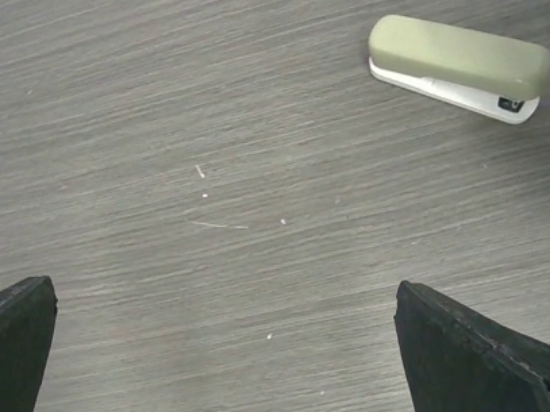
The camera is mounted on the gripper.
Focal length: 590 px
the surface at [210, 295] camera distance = 0.371 metres
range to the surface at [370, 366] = 0.345 metres
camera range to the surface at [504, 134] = 0.371 metres
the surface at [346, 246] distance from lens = 0.367 metres
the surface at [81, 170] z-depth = 0.408 metres
